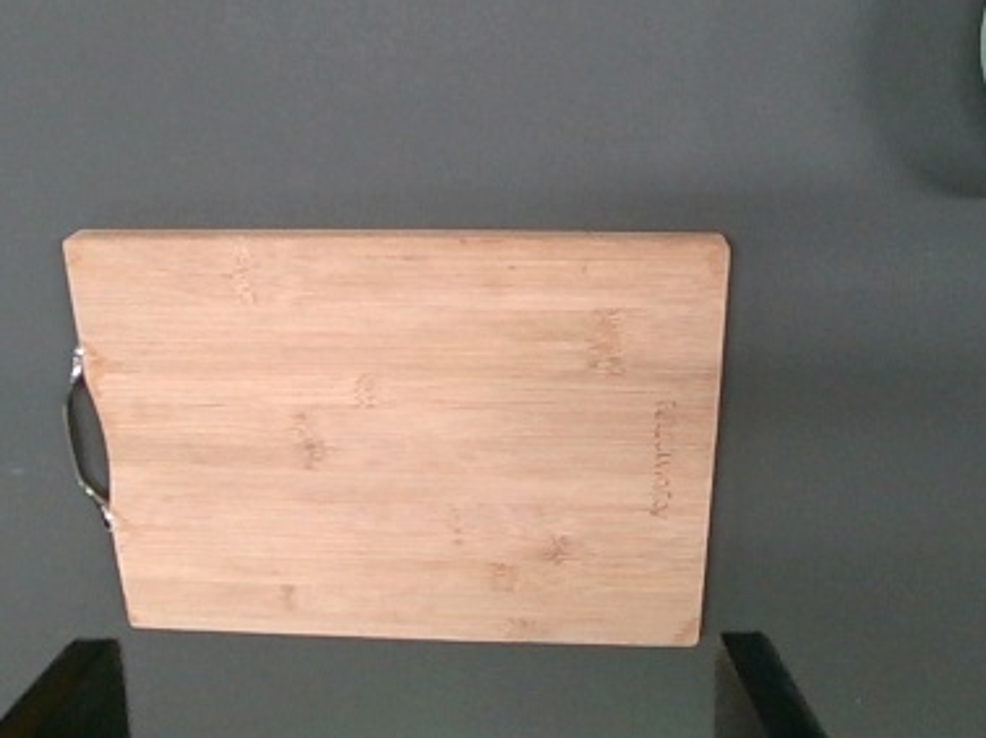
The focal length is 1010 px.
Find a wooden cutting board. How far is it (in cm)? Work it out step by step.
Position in the image: (379, 436)
Edge pixels: (105, 431), (713, 440)
Size in pixels = √((713 - 105)² + (440 - 431)²) = 608 px
Actual size ≈ 32.2 cm
Depth = focal length · actual size / size in pixels = 1010 · 32.2 / 608 = 53.5 cm
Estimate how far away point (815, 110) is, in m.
0.472
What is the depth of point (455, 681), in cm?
60.1
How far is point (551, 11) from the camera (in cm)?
46.3
